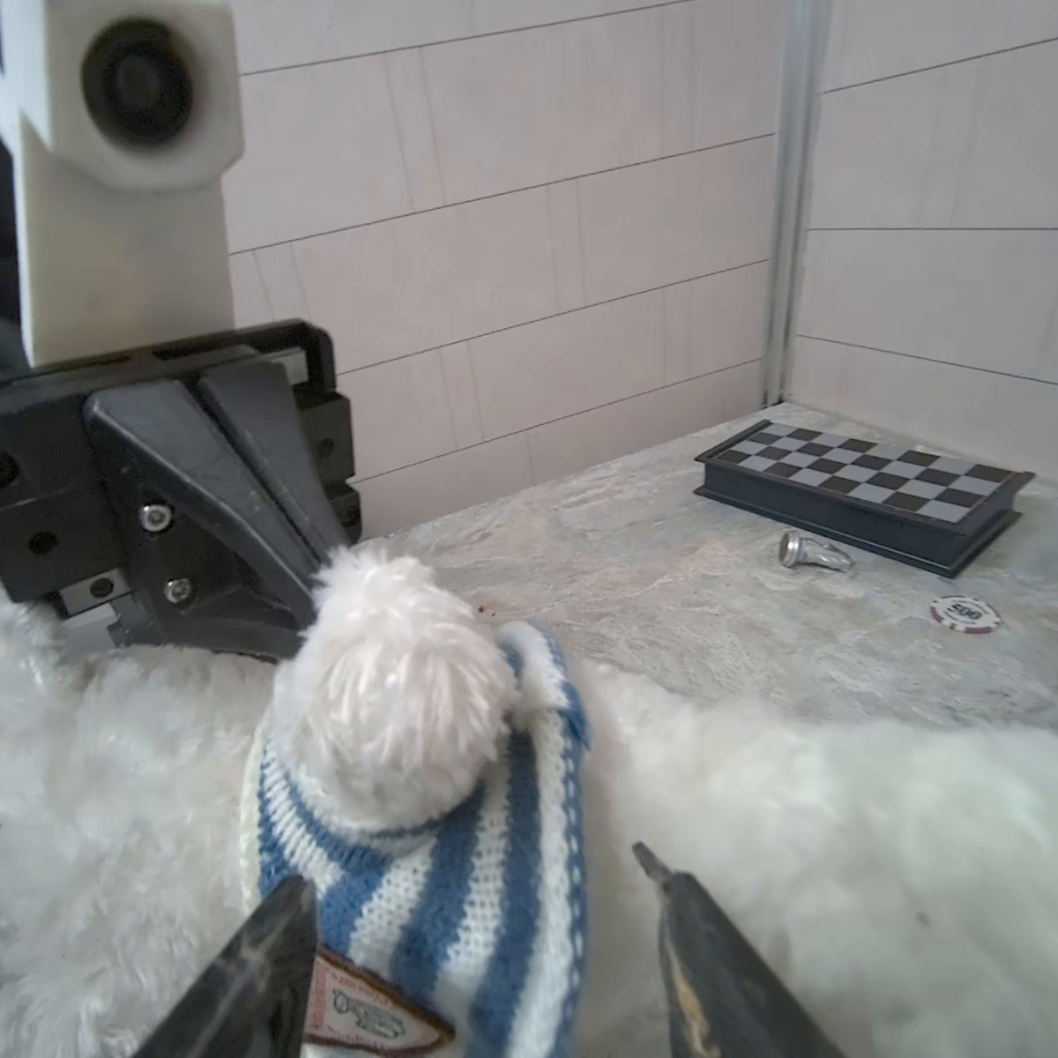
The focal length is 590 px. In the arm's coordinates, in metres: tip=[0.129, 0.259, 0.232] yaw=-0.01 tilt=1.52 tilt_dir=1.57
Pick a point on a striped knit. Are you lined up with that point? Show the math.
Striped knit: at (454, 901)
Spot straight below the gripper: (473, 934)
Offset right in the image ≈ -0.003 m
Offset up in the image ≈ 0.005 m
Image right, in the arm's axes = (cos(yaw), sin(yaw)) = (cos(-0.01), sin(-0.01)) = (1.000, -0.010)
Image up, in the arm's axes = (-sin(yaw), cos(yaw)) = (0.010, 1.000)
Move = offset right × image right + offset up × image up = -0.003 × (1.000, -0.010) + 0.005 × (0.010, 1.000) = (-0.003, 0.005) m
Goal = tip + move = (0.129, 0.259) + (-0.003, 0.005) = (0.126, 0.264) m
Length of the move = √((-0.003)² + 0.005²) = 0.006 m
Lined up (within 0.02 m)? 0.006 < 0.02, so yes
